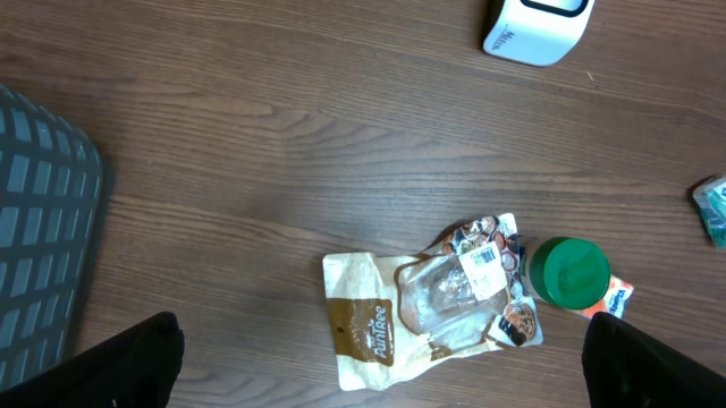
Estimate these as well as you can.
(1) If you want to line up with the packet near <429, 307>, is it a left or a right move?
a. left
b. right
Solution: b
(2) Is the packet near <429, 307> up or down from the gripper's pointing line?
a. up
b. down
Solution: b
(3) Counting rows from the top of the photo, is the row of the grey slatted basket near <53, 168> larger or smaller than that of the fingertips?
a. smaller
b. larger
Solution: a
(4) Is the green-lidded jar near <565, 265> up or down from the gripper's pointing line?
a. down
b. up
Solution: a
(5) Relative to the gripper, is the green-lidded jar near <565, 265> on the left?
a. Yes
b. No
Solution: b
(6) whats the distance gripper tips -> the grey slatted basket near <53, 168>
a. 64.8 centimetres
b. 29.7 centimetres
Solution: b
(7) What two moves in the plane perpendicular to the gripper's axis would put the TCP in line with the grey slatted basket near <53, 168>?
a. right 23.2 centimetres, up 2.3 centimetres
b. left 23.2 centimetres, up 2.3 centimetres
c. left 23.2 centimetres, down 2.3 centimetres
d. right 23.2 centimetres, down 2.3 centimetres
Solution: c
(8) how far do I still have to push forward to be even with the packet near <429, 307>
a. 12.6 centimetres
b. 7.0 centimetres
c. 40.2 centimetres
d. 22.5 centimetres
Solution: d
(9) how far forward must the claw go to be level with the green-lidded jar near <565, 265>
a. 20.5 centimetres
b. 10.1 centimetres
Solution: a
